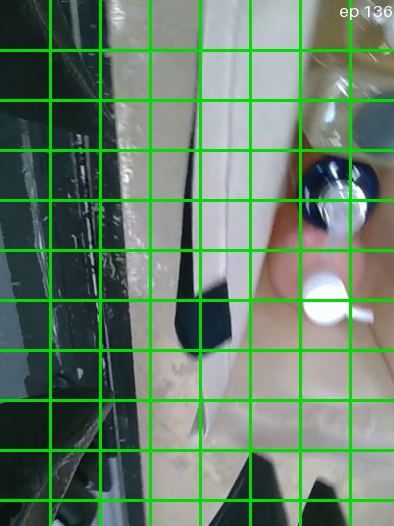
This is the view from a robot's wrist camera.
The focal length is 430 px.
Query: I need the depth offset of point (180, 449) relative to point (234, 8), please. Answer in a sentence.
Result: That's about 16.7 inches.
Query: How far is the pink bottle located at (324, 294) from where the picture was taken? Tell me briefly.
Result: Approximately 11.4 inches.
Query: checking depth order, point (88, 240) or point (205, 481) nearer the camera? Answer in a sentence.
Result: I'd say point (88, 240).
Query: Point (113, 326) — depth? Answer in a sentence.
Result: Its depth is about 21.1 inches.
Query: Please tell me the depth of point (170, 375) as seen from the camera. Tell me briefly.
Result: Looks like 21.7 inches.
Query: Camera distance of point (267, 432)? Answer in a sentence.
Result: The depth is 10.0 inches.
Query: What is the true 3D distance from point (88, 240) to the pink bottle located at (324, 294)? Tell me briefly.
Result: Estimated: 11.5 inches.
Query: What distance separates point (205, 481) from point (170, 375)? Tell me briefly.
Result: Estimated: 7.8 inches.
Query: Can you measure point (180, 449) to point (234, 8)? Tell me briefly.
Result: Estimated: 22.3 inches.
